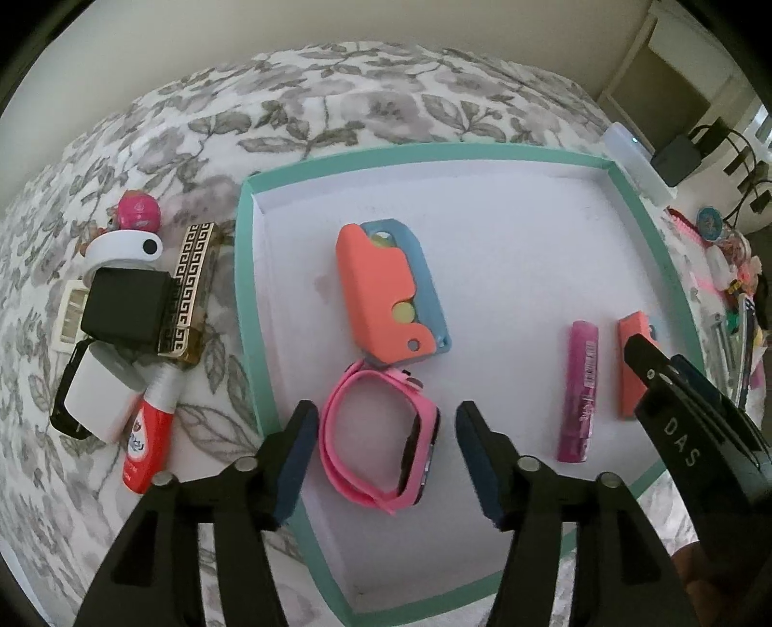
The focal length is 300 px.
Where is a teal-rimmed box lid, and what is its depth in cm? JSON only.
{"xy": [249, 270], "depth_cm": 12.8}
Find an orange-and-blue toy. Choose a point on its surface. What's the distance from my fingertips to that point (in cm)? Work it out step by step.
Where the fingertips would meet: at (384, 408), depth ≈ 13.1 cm
Orange-and-blue toy: at (389, 294), depth ≈ 12.7 cm
Ahead = object depth - fingertip depth = 12.7 - 13.1 = -0.4 cm
Right of the fingertips ≈ 0.2 cm
Down from the fingertips ≈ -5.0 cm
Straight-line distance = √(ahead² + right² + down²) = √((-0.4)² + 0.2² + (-5.0)²) = 5.0 cm
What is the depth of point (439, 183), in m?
0.170
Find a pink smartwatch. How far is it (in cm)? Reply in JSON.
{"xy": [381, 437], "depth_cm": 13.1}
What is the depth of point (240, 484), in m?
0.064
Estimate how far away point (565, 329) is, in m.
0.152
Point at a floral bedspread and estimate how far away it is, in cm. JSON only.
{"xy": [314, 97], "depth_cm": 19.6}
